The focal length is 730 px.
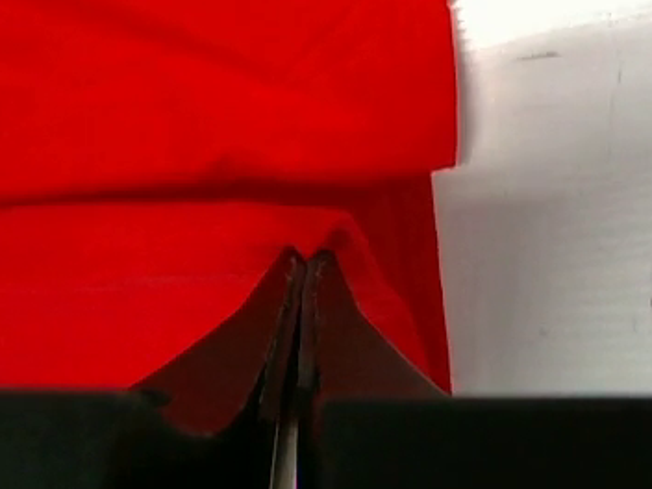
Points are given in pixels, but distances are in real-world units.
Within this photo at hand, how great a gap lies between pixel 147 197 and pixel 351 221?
6.8 centimetres

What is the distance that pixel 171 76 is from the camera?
0.222 metres

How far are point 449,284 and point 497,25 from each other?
7.6 cm

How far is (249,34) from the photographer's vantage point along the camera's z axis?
20.6cm

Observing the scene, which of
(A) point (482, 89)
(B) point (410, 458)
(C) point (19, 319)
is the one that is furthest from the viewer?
(C) point (19, 319)

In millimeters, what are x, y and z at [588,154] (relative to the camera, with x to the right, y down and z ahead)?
(72, -25, 197)

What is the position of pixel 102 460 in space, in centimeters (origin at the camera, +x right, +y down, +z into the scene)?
(-1.0, 1.0, 3.3)

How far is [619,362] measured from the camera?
0.212m

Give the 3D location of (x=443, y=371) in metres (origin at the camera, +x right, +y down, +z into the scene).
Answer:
(0.036, 0.038, 0.225)

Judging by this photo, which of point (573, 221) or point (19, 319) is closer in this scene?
point (573, 221)

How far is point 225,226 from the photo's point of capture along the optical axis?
0.231 metres

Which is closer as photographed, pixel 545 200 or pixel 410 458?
pixel 410 458

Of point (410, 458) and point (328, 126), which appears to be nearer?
point (410, 458)

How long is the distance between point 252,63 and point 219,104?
0.018m

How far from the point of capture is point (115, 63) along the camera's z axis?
225 mm

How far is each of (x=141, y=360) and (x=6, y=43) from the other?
115mm

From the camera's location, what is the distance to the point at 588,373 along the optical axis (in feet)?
0.706

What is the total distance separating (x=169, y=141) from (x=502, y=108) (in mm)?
103

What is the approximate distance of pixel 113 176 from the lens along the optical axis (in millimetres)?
235

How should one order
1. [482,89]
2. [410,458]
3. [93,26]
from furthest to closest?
1. [93,26]
2. [482,89]
3. [410,458]

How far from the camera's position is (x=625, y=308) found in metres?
0.207

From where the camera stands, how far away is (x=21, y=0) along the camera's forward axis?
218 millimetres

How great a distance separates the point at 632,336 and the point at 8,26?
0.692 feet
